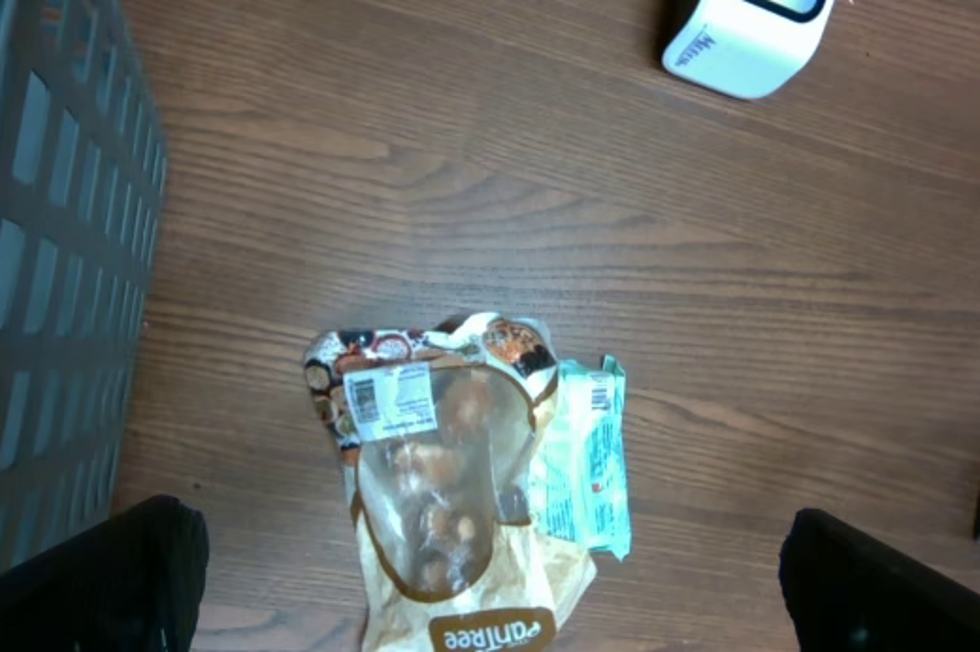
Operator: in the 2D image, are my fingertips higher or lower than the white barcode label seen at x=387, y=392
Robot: Lower
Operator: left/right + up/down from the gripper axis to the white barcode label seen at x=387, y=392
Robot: Left: 5.7 centimetres and down: 11.5 centimetres
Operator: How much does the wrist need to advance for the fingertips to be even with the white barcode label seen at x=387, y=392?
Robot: 21.7 centimetres
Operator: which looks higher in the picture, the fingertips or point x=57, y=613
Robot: The fingertips
